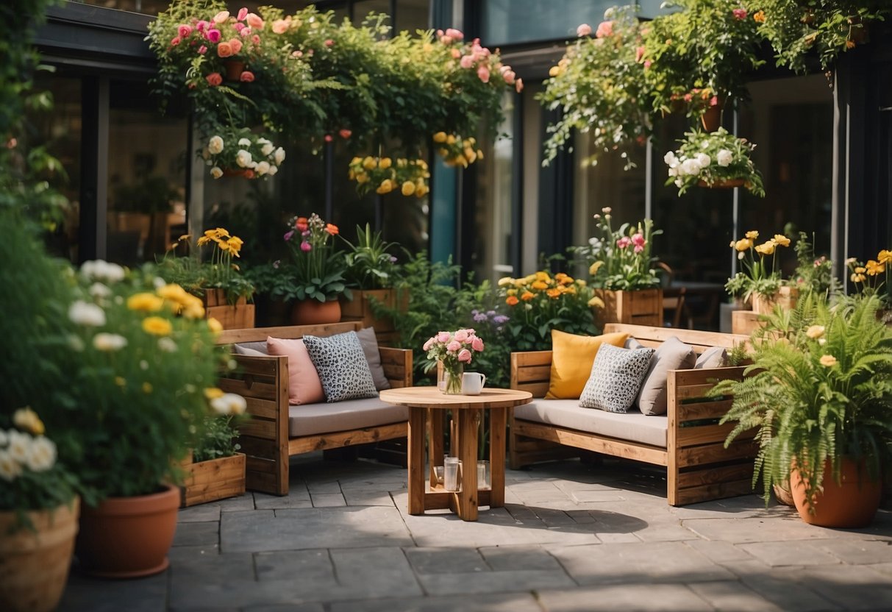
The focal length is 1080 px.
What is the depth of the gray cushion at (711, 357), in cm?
605.5
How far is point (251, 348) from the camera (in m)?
6.359
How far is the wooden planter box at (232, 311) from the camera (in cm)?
664.1
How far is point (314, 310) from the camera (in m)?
7.262
